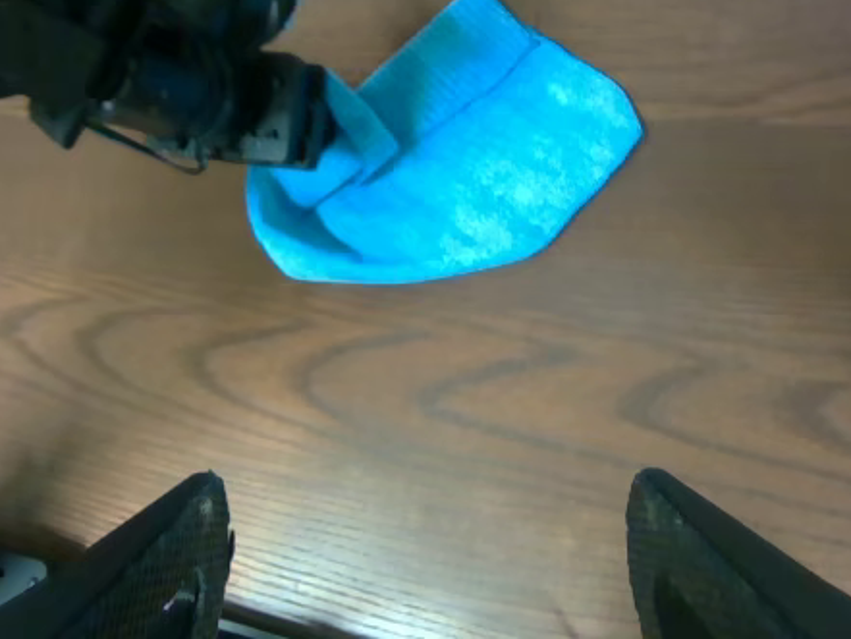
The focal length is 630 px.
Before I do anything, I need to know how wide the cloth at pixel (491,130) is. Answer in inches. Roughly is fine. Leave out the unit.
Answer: 10
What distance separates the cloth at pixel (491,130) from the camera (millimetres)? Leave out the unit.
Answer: 480
